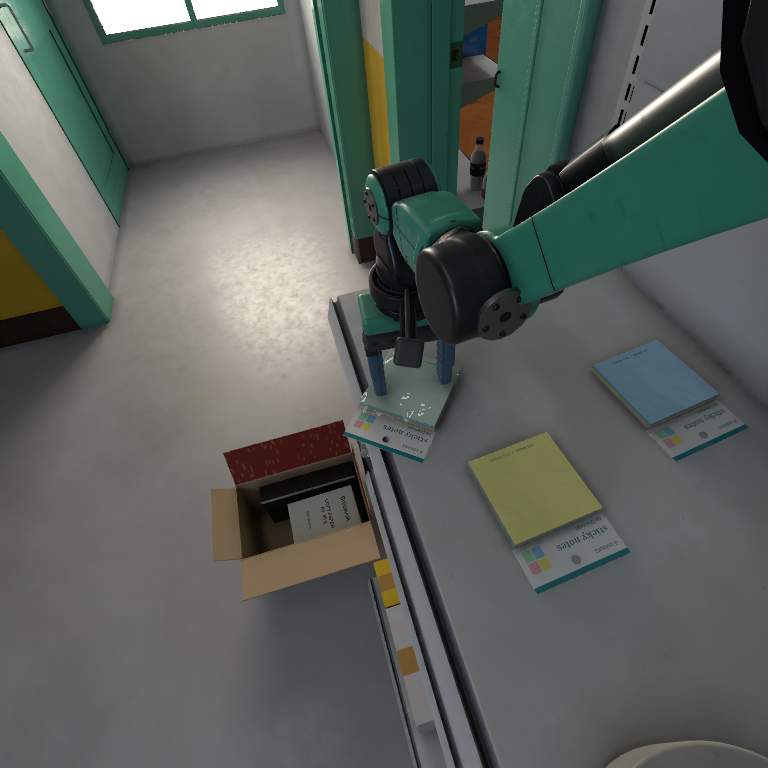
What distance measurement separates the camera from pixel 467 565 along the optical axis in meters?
0.347

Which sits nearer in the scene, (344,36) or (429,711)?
(429,711)

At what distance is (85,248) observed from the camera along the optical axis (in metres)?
2.413

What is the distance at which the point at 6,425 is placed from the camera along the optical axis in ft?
6.542

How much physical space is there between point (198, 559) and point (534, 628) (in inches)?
58.78

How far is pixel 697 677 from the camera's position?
0.960 ft

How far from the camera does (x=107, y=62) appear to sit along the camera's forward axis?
3.052 m

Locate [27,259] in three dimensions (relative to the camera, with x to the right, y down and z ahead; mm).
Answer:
(-1563, -546, 2033)

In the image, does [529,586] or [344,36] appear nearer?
[529,586]

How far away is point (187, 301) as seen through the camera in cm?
243.8

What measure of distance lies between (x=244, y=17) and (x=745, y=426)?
151.67 inches

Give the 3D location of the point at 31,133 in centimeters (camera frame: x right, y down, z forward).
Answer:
(-165.0, -117.3, 217.1)

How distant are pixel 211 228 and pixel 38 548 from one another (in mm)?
1994

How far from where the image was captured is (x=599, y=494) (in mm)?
374

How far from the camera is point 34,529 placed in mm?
1671

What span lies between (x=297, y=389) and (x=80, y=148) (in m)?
2.103

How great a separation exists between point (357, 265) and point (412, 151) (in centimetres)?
91.3

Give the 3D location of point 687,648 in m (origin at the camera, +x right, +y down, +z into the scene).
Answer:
(0.198, 0.173, 0.303)

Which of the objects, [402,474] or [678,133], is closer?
[678,133]

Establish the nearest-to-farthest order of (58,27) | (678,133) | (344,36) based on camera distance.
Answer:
(678,133) < (344,36) < (58,27)

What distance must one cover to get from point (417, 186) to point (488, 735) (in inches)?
13.31

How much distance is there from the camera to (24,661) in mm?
1397

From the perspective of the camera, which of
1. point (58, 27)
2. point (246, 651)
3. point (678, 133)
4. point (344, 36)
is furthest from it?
point (58, 27)
